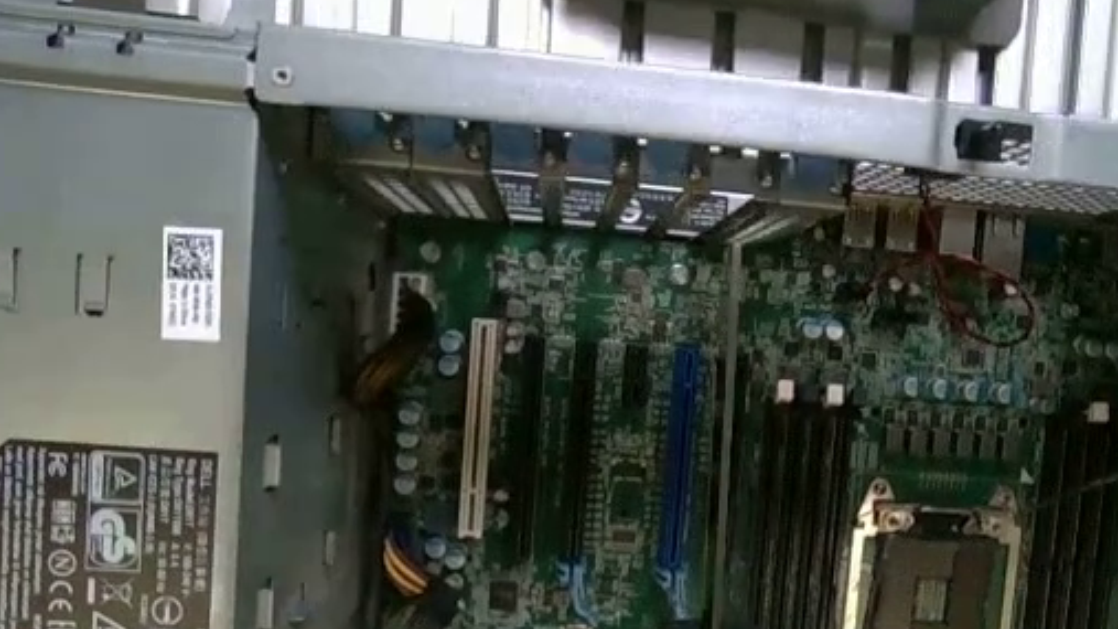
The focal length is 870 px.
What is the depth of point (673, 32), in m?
0.368
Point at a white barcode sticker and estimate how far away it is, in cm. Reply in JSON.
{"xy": [190, 288], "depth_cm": 19.7}
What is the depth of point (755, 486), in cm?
36.4
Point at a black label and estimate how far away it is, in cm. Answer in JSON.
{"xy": [98, 532], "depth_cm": 19.9}
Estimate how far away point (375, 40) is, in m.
0.193
